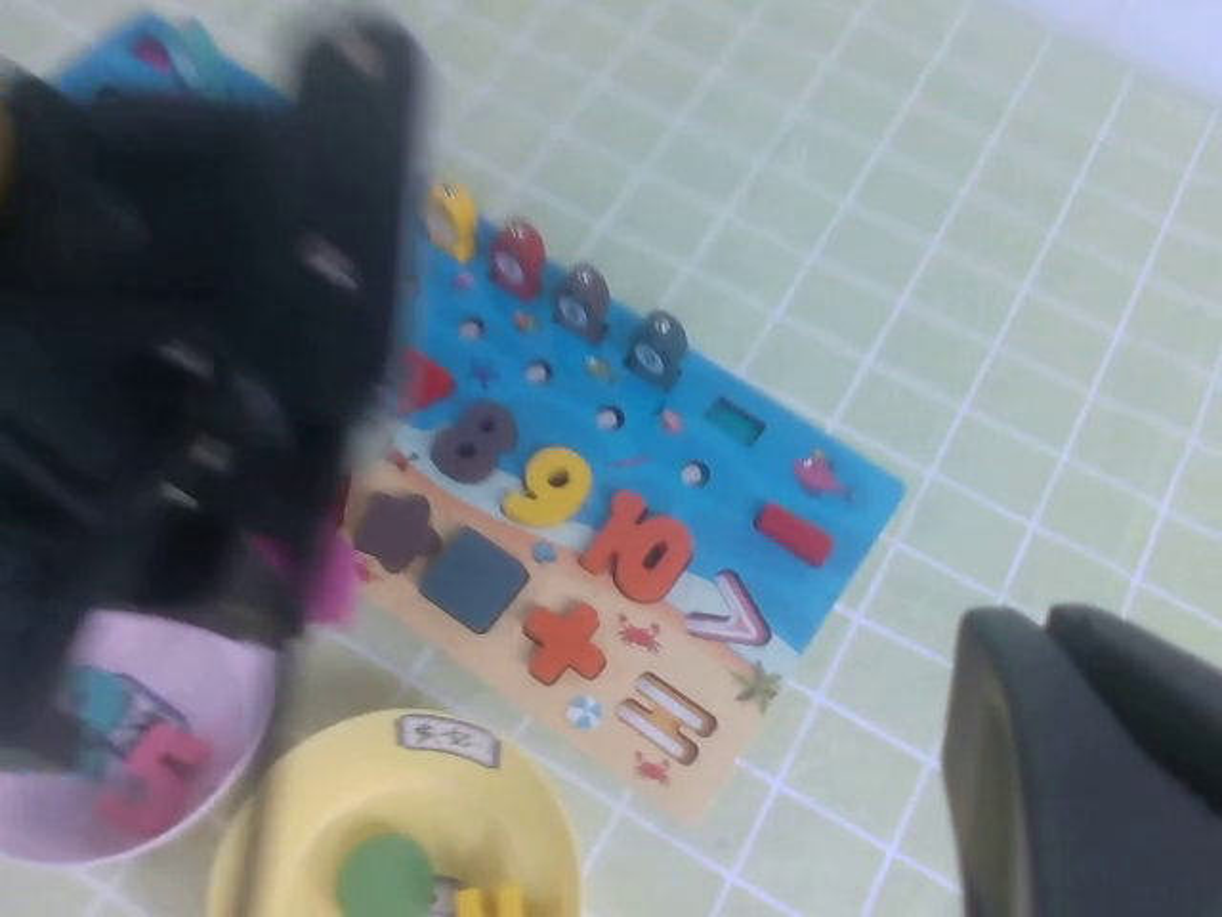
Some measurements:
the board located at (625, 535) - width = 20.3 cm
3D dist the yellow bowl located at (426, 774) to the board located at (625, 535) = 12.4 cm
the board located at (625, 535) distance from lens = 47.4 cm
